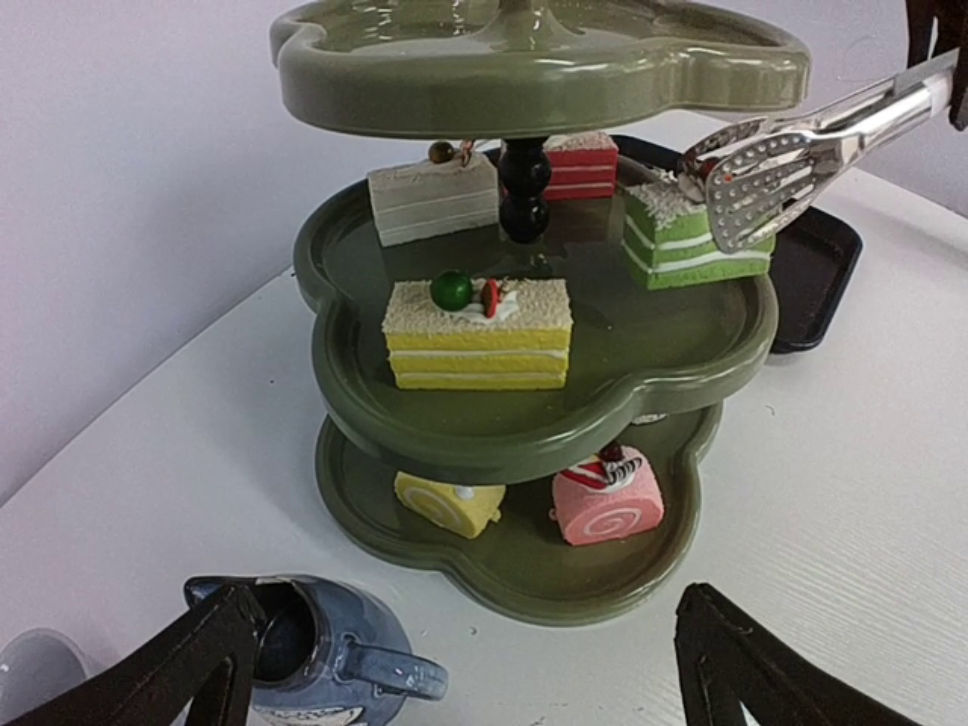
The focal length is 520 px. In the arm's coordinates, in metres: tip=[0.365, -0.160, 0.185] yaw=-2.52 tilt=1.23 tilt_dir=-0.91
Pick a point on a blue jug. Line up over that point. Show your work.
Blue jug: at (325, 666)
Where the gripper would land: (510, 709)
Offset right in the image ~ -0.071 m
Offset up in the image ~ 0.009 m
Image right, in the arm's axes = (cos(yaw), sin(yaw)) = (cos(-2.52), sin(-2.52)) = (-0.813, -0.582)
Image up, in the arm's axes = (-sin(yaw), cos(yaw)) = (0.582, -0.813)
Move = offset right * image right + offset up * image up = -0.071 * (-0.813, -0.582) + 0.009 * (0.582, -0.813) = (0.063, 0.034) m
Target = tip + move = (0.365, -0.160) + (0.063, 0.034) = (0.428, -0.126) m
Length of the move = sqrt(0.063**2 + 0.034**2) = 0.072 m
Lined up before the move (within 0.02 m)? 0.072 >= 0.02, so no
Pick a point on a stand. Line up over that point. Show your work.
Stand: at (530, 567)
Where the gripper would land: (510, 709)
Offset right in the image ~ 0.014 m
Offset up in the image ~ 0.080 m
Image right, in the arm's axes = (cos(yaw), sin(yaw)) = (cos(-2.52), sin(-2.52)) = (-0.813, -0.582)
Image up, in the arm's axes = (-sin(yaw), cos(yaw)) = (0.582, -0.813)
Move = offset right * image right + offset up * image up = 0.014 * (-0.813, -0.582) + 0.080 * (0.582, -0.813) = (0.035, -0.073) m
Target = tip + move = (0.365, -0.160) + (0.035, -0.073) = (0.400, -0.233) m
Length of the move = sqrt(0.035**2 + (-0.073)**2) = 0.081 m
Lined up before the move (within 0.02 m)? 0.081 >= 0.02, so no
